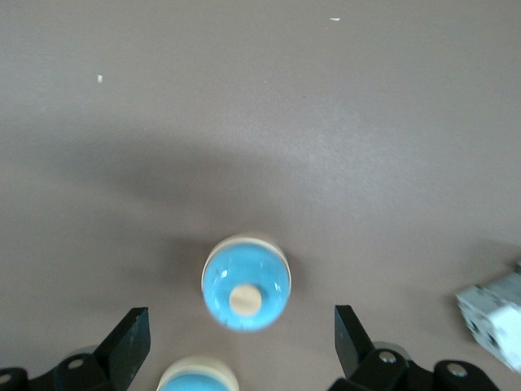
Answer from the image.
Robot, how far forward along the approach axis is the white block @ 497,318 from your fingertips? Give it in cm. -> 3.4
left/right distance from the fingertips to the white block @ 497,318
Give it in cm. Count right as positive. -> +16.3
Q: Based on the wrist camera image, which vertical direction must the end effector shift to point directly at the white block @ 497,318? -> down
